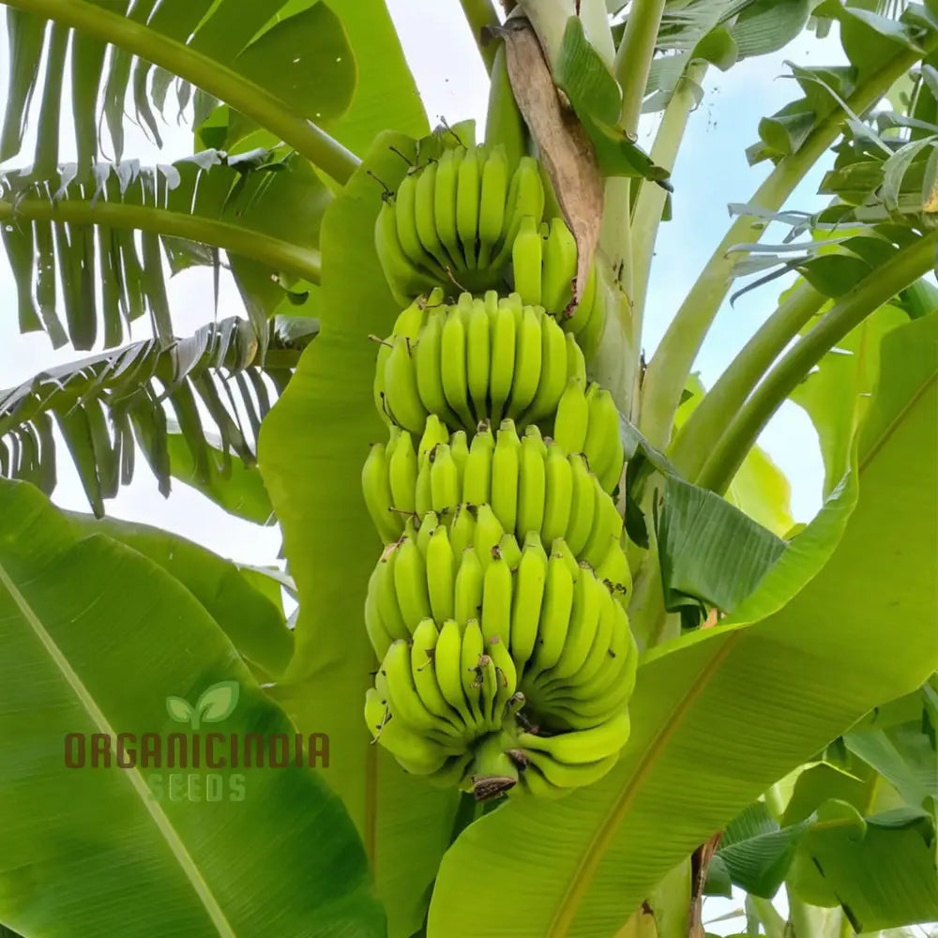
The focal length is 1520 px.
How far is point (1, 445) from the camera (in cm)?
280.6
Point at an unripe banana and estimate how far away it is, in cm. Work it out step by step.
Pixel: (527, 598)
Edges: (520, 670), (535, 532)
Size in pixels = sqrt((535 - 520)^2 + (670 - 532)^2) = 139 px
Actual size: about 15.9 cm
Depth = focal length * actual size / size in pixels = 1520 * 15.9 / 139 = 173.9 cm
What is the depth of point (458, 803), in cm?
238.8
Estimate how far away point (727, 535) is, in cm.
206.4
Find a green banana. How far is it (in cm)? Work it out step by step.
Pixel: (469, 203)
Edges: (466, 266), (472, 146)
Size in pixels = sqrt((472 - 466)^2 + (266 - 146)^2) = 120 px
Actual size: about 16.4 cm
Depth = focal length * actual size / size in pixels = 1520 * 16.4 / 120 = 207.7 cm
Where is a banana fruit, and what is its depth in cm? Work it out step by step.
Pixel: (492, 492)
Edges: (474, 145), (511, 793)
Size in pixels = sqrt((511 - 474)^2 + (793 - 145)^2) = 649 px
Actual size: about 78.9 cm
Depth = focal length * actual size / size in pixels = 1520 * 78.9 / 649 = 184.8 cm
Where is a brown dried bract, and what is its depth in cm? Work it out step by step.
Pixel: (556, 141)
Edges: (514, 20), (584, 284)
Size in pixels = sqrt((584 - 514)^2 + (284 - 20)^2) = 273 px
Actual size: about 39.1 cm
Depth = focal length * actual size / size in pixels = 1520 * 39.1 / 273 = 217.7 cm
